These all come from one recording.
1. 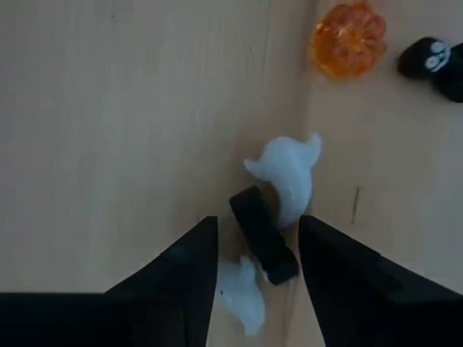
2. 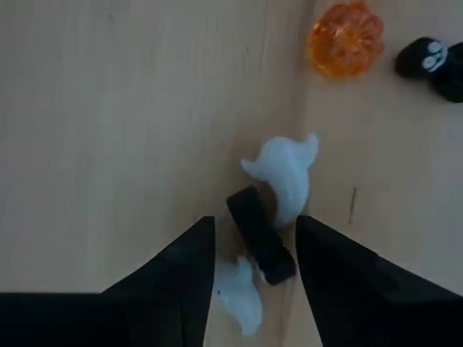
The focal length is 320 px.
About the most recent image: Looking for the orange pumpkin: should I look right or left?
right

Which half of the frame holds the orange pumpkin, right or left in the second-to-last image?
right

